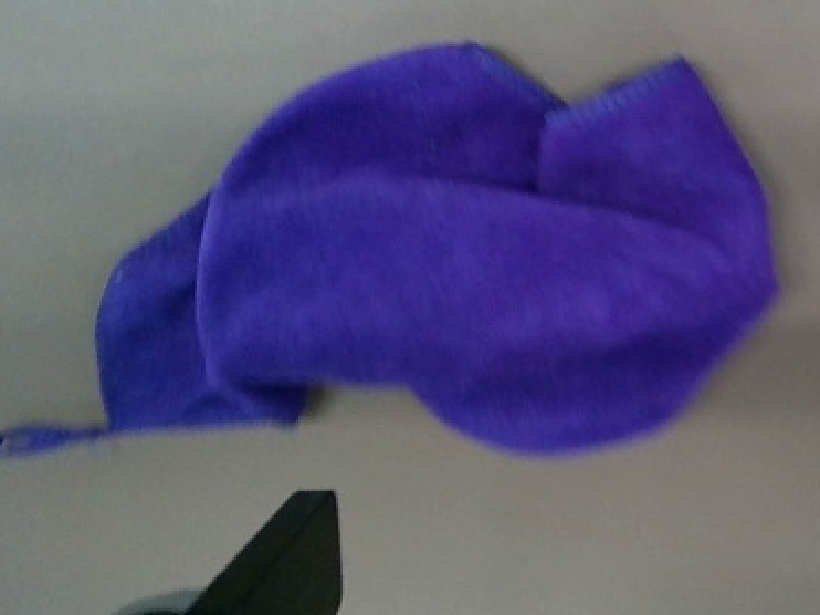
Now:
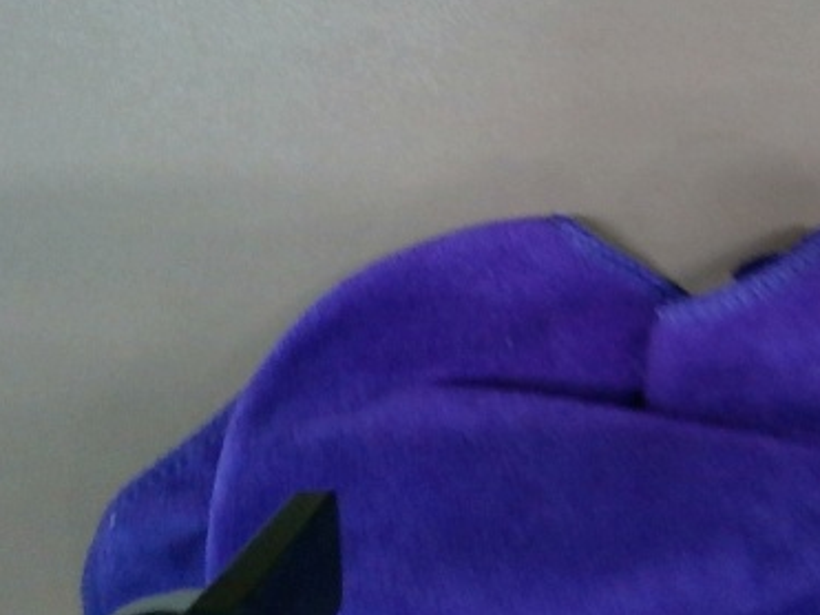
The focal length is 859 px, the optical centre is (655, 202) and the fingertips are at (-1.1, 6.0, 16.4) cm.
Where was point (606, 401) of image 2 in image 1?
[505, 185]
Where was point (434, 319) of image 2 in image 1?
[373, 122]
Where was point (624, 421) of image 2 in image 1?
[518, 200]
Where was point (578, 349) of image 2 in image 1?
[486, 149]
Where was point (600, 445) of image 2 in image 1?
[500, 218]
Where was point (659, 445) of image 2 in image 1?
[545, 219]
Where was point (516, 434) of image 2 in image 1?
[435, 208]
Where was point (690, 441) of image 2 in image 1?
[568, 216]
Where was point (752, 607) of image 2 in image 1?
[610, 340]
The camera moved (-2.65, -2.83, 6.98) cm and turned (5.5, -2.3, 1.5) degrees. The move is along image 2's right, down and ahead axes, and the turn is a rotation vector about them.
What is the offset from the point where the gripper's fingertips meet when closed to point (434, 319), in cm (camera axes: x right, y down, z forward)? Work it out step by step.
In image 1: (373, 122)
Lens distortion: small
Corrected for the turn = (373, 122) rotated by (-5.5, 2.3, -1.5) degrees = (411, 212)
Disparity in y = 212 - 319 = -107 px
Pixels from centre = 212 - 202 = 10 px
Depth = (focal length · move down - pixels from centre · move ahead) / disparity = (859 · (-2.83) - 10 · 6.98) / (-107) = (-2430.97 - 69.8) / (-107) = -2500.77 / (-107) = 23.4 cm
Right of the camera = (x - centre x) · depth / focal length = (434 - 655) · 23.4 / 859 = -6.0 cm
Down from the camera = (y - centre y) · depth / focal length = (319 - 202) · 23.4 / 859 = 3.2 cm
Offset = (right, down, depth) - fingertips = (-6.0, 3.2, 23.4) - (-1.1, 6.0, 16.4) = (-4.9, -2.8, 7.0) cm
Is that point where the fingertips would close? no
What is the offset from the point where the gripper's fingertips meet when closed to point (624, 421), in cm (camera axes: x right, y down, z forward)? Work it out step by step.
In image 1: (518, 200)
Lens distortion: small
Corrected for the turn = (518, 200) rotated by (-5.5, 2.3, -1.5) degrees = (554, 286)
Disparity in y = 286 - 421 = -135 px
Pixels from centre = 286 - 202 = 84 px
Depth = (focal length · move down - pixels from centre · move ahead) / disparity = (859 · (-2.83) - 84 · 6.98) / (-135) = (-2430.97 - 586.32) / (-135) = -3017.29 / (-135) = 22.4 cm
Right of the camera = (x - centre x) · depth / focal length = (624 - 655) · 22.4 / 859 = -0.8 cm
Down from the camera = (y - centre y) · depth / focal length = (421 - 202) · 22.4 / 859 = 5.7 cm
Offset = (right, down, depth) - fingertips = (-0.8, 5.7, 22.4) - (-1.1, 6.0, 16.4) = (0.3, -0.3, 6.0) cm
Is that point where the fingertips would close? no
